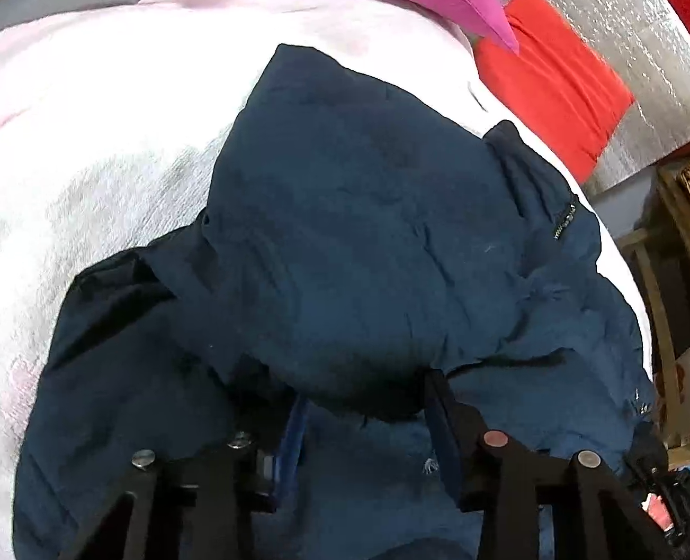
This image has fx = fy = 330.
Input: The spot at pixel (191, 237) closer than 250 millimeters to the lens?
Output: yep
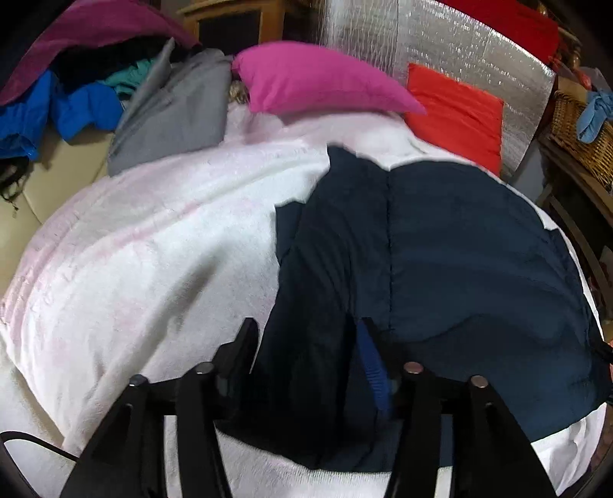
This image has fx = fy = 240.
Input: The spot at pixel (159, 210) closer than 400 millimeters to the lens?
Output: yep
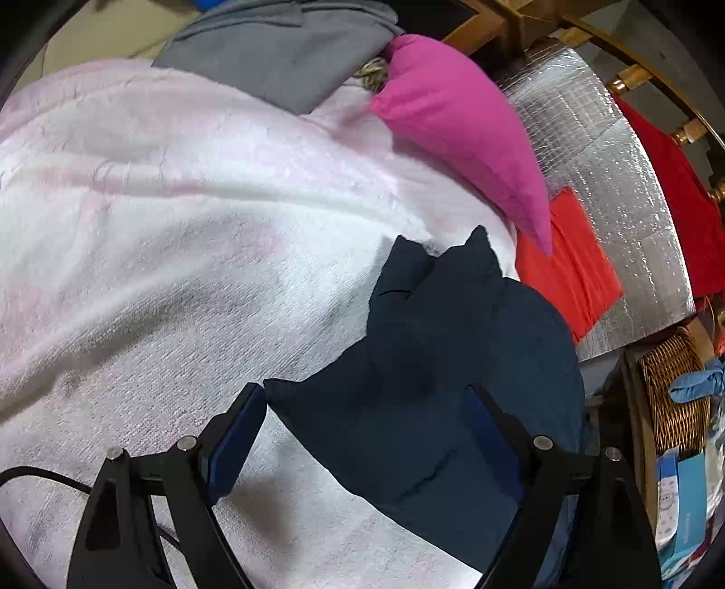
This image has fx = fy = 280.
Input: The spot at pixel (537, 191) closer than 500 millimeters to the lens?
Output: yep
